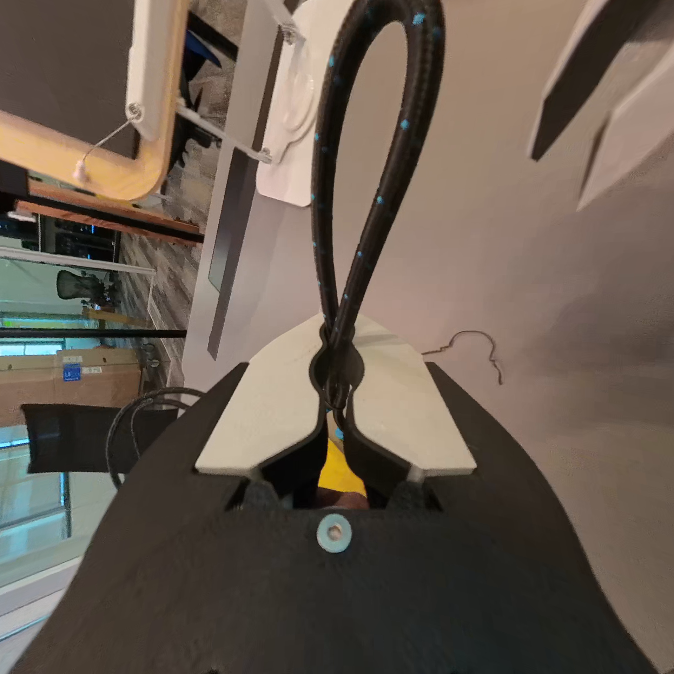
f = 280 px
<question>Tell me the distance from the viewpoint to the spot at pixel <529, 512>. Answer in a sentence.</question>
<answer>The spot at pixel <529, 512> appears at a camera distance of 0.055 meters.</answer>
<question>Tell me the distance from the viewpoint to the spot at pixel <481, 588>. Answer in a sentence.</question>
<answer>The spot at pixel <481, 588> appears at a camera distance of 0.043 meters.</answer>
<question>Tell me the distance from the viewpoint to the spot at pixel <11, 397>. Answer in a sentence.</question>
<answer>The spot at pixel <11, 397> appears at a camera distance of 2.682 meters.</answer>
<question>Tell me the distance from the viewpoint to the spot at pixel <86, 98>. Answer in a sentence.</question>
<answer>The spot at pixel <86, 98> appears at a camera distance of 0.242 meters.</answer>
